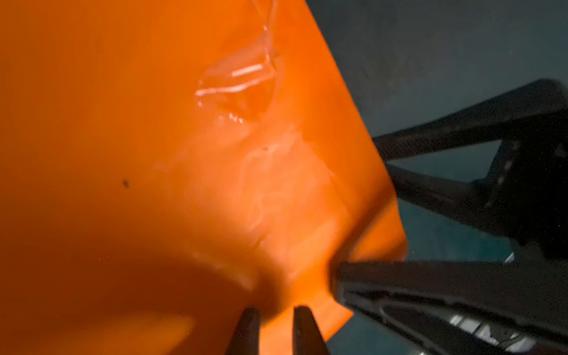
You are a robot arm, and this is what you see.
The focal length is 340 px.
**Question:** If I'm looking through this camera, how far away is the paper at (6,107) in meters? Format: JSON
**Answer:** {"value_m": 0.056}

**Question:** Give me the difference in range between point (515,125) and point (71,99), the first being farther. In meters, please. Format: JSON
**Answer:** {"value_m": 0.070}

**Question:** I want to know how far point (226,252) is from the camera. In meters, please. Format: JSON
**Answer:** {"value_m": 0.088}

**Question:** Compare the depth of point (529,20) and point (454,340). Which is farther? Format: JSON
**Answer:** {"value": "point (529,20)"}

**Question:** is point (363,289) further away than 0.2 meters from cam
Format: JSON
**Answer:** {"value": false}

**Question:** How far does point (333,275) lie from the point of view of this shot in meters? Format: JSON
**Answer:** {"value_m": 0.113}

